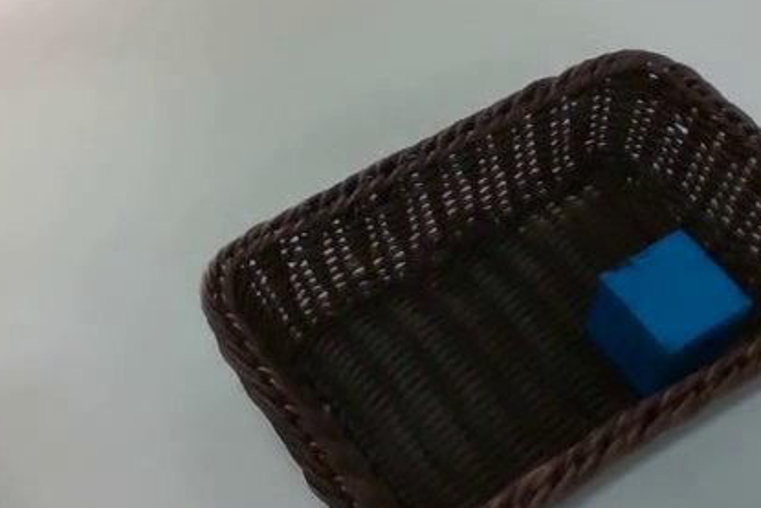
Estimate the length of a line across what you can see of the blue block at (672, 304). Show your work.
Physical span: about 6.9 cm
Opposite edges: (611, 361), (717, 265)
Span in pixels = sqrt((717 - 611)^2 + (361 - 265)^2) = 143 px
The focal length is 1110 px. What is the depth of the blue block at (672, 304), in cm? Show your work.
Distance from the camera = focal length * physical span / span in pixels = 1110 * 6.9 / 143 = 53.6 cm
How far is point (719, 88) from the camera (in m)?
0.687
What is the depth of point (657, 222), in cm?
61.8
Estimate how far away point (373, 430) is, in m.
0.545
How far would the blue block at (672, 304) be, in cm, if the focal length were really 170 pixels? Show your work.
Distance from the camera = focal length * physical span / span in pixels = 170 * 6.9 / 143 = 8.2 cm
